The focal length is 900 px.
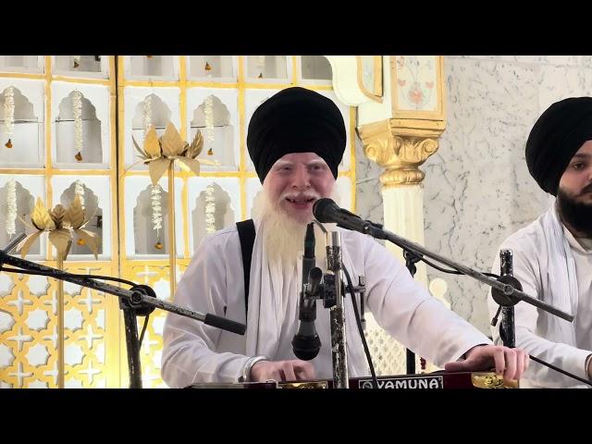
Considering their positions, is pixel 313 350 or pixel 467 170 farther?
pixel 467 170

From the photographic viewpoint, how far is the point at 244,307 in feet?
9.40

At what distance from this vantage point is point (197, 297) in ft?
9.20

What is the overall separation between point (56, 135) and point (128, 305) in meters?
2.68

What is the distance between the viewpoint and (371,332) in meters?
4.63

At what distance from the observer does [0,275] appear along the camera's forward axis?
14.4ft

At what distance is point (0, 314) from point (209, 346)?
1.98 metres

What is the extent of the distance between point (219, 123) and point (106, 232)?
84 centimetres

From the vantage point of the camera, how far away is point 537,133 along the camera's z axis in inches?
139

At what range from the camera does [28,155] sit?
457cm

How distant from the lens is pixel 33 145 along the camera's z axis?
458 cm

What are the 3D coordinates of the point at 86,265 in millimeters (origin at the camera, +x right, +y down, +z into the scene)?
(-1056, 222, 4520)

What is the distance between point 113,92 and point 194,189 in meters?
0.65

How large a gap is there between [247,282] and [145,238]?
6.03ft

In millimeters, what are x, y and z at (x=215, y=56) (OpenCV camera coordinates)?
(-444, -906, 4918)

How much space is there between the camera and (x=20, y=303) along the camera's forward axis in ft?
14.4

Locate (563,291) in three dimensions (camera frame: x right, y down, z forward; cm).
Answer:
(100, 26, 336)

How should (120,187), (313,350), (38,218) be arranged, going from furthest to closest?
(120,187) → (38,218) → (313,350)

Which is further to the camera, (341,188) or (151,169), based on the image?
(341,188)

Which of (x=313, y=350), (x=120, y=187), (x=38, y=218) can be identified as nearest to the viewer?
(x=313, y=350)

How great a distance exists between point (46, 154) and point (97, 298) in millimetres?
776

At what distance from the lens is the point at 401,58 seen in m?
4.60
